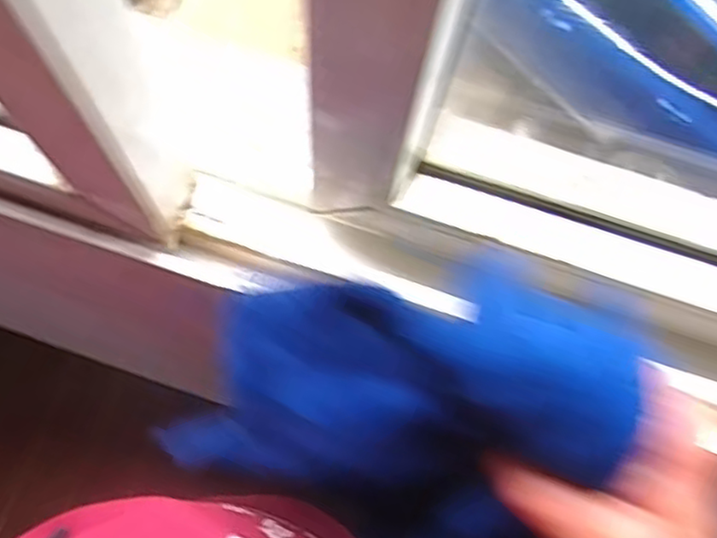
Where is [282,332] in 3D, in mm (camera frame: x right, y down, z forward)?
(-31, 26, 272)

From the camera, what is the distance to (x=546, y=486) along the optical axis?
0.217 meters

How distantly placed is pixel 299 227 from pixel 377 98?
0.496ft

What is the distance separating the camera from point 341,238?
39.7cm

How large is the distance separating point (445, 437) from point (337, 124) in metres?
0.132

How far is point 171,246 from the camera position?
0.369 m

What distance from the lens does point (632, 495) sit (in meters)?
0.219

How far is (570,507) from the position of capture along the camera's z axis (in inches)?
8.39

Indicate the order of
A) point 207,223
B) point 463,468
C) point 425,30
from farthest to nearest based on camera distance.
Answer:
point 207,223, point 463,468, point 425,30

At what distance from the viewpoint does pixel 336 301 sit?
25.7 cm

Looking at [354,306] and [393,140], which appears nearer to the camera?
[354,306]

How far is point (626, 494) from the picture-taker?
21.8 centimetres

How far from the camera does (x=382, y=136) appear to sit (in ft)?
0.906

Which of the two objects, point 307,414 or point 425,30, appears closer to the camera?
point 425,30

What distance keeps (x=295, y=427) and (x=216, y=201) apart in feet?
0.527

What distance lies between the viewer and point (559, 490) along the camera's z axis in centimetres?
21.6

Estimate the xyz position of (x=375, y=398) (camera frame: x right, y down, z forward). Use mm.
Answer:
(6, 48, 250)

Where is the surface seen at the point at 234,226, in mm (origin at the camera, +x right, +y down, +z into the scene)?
(-69, -23, 373)

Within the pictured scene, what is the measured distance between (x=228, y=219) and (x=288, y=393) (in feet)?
0.450

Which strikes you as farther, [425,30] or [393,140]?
[393,140]

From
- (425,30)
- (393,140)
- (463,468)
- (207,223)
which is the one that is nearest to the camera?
(425,30)

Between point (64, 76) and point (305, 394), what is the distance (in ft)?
0.470
